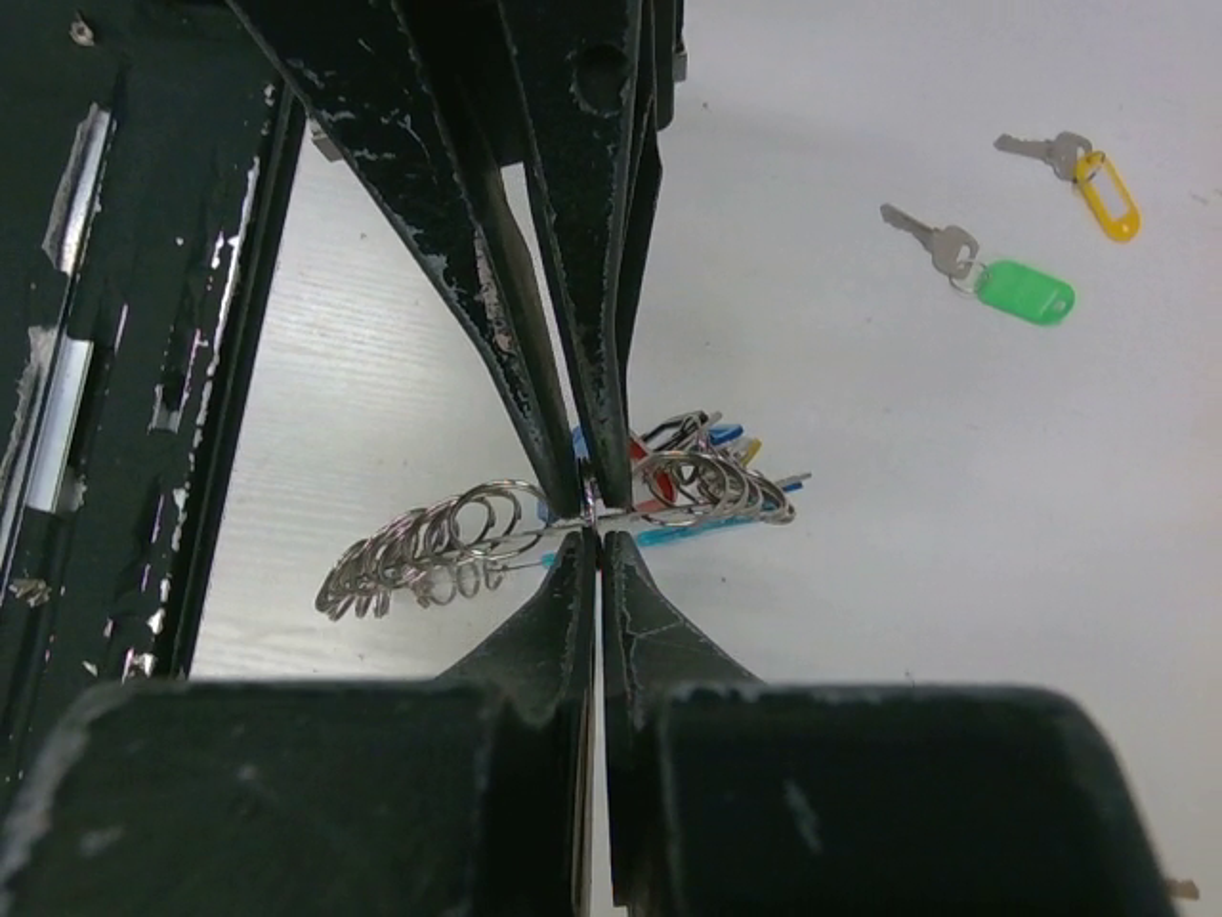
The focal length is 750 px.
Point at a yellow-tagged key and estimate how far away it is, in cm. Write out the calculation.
Location: (1096, 176)
Endpoints: (1085, 157), (1130, 237)
Size in pixels = √((1130 − 1085)² + (237 − 157)²) = 92 px
True size ≈ 4.7 cm
Distance from the camera = focal length × true size ÷ size in pixels = 750 × 4.7 ÷ 92 = 38.3 cm
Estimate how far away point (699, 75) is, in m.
0.35
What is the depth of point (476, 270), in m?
0.11
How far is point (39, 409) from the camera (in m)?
0.29
